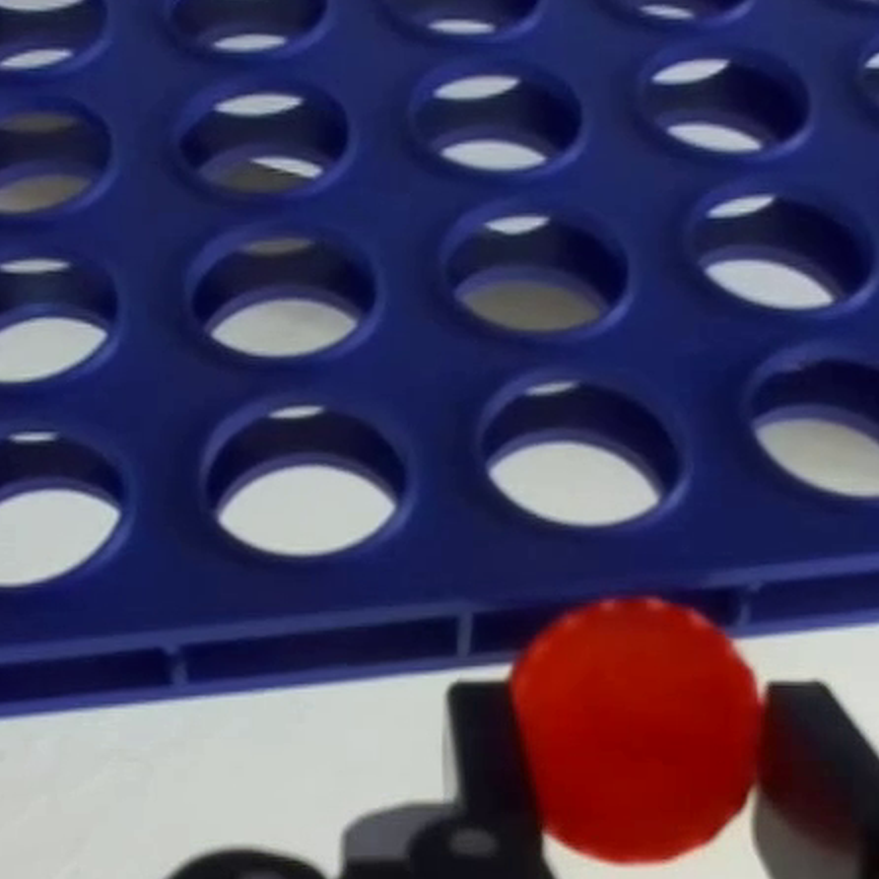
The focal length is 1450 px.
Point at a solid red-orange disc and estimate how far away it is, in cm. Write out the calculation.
Position in the image: (637, 702)
Edges: (614, 599), (671, 857)
Size in pixels = √((671 − 614)² + (857 − 599)²) = 264 px
Physical size ≈ 2.9 cm
Distance = focal length × physical size ÷ size in pixels = 1450 × 2.9 ÷ 264 = 15.9 cm
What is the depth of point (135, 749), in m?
0.357
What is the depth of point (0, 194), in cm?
20.6
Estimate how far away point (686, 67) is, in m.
0.222
